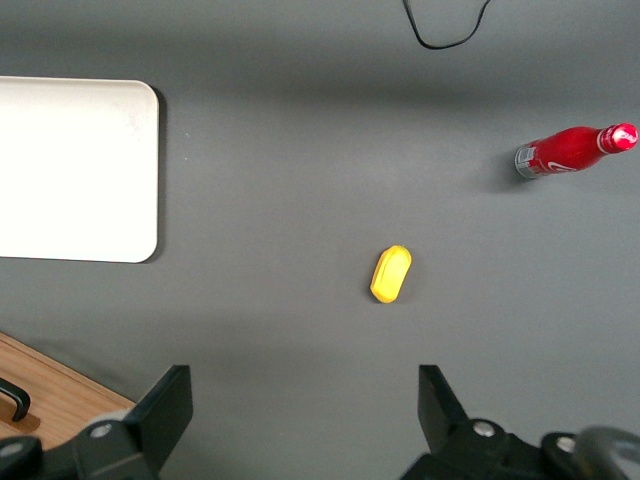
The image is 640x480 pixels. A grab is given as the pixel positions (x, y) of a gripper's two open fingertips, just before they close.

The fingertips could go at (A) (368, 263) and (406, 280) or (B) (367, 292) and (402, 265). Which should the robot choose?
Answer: A

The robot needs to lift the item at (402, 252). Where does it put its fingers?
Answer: [[369, 264], [406, 279]]

